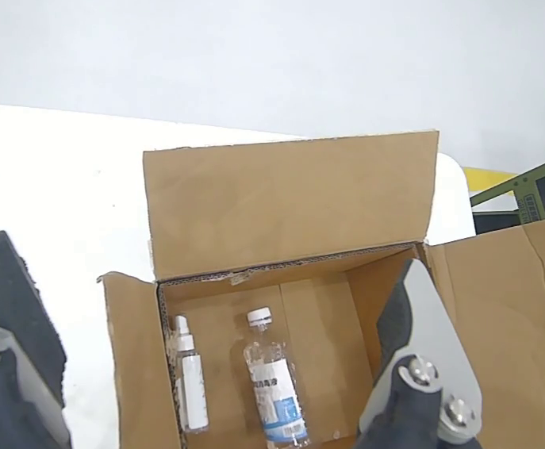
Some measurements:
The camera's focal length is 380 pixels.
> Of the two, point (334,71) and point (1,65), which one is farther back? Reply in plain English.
That's point (334,71).
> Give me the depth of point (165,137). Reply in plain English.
About 56.2 centimetres from the camera.
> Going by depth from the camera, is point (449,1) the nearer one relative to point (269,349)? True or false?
false
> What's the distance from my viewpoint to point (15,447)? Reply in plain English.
I'd estimate 6.0 centimetres.
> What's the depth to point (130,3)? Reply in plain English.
Roughly 133.6 centimetres from the viewpoint.
